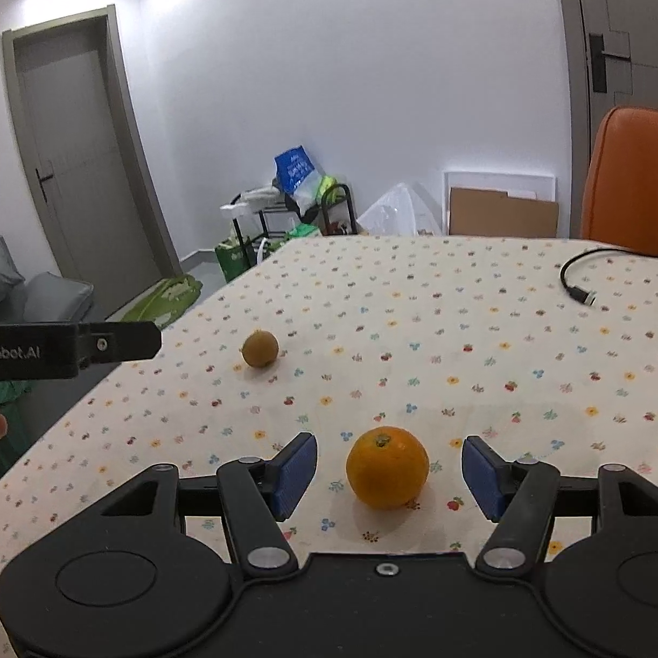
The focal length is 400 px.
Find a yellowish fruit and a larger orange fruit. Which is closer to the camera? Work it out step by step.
Yellowish fruit: pixel (260, 348), depth ≈ 28.5 cm
Larger orange fruit: pixel (386, 465), depth ≈ 17.2 cm
Comparison: 17.2 < 28.5
Closer: larger orange fruit
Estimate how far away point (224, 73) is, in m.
1.659
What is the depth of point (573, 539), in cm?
14.8
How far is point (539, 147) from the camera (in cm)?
133.2
